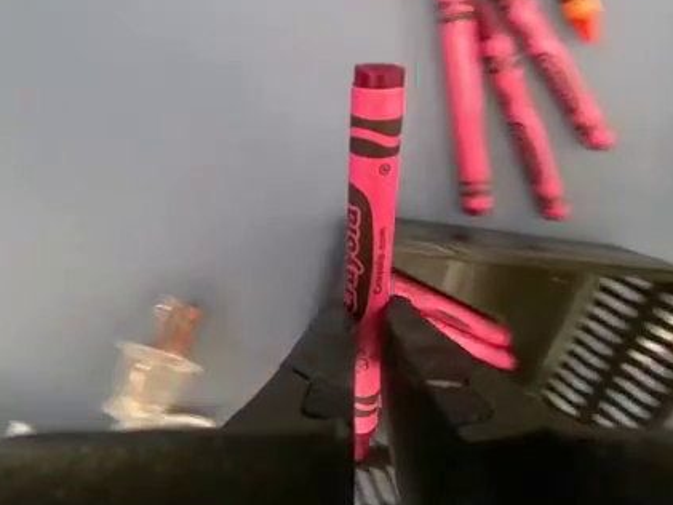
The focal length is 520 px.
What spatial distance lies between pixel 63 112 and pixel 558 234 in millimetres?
187

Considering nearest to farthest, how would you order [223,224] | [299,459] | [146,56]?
[299,459] < [146,56] < [223,224]

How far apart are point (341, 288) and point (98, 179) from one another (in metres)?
0.091

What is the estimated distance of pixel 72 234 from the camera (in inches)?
6.05

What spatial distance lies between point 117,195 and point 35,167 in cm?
2.3

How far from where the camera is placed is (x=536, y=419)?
0.062m

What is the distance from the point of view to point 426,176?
185mm

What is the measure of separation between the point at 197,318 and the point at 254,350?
1.07 inches

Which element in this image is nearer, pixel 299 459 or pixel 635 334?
pixel 299 459

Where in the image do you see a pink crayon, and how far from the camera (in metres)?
(366,232), 0.090 metres

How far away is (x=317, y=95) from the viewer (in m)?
0.159

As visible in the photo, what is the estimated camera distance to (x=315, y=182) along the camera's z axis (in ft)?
0.564

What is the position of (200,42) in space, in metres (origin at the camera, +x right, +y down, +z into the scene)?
(-0.038, -0.058, 0.141)

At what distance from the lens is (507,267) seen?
8.48 inches

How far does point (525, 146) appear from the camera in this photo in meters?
0.187

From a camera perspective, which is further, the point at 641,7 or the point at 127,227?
the point at 641,7

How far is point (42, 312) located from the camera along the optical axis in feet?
0.529

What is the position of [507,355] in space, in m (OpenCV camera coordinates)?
(0.073, 0.044, 0.226)
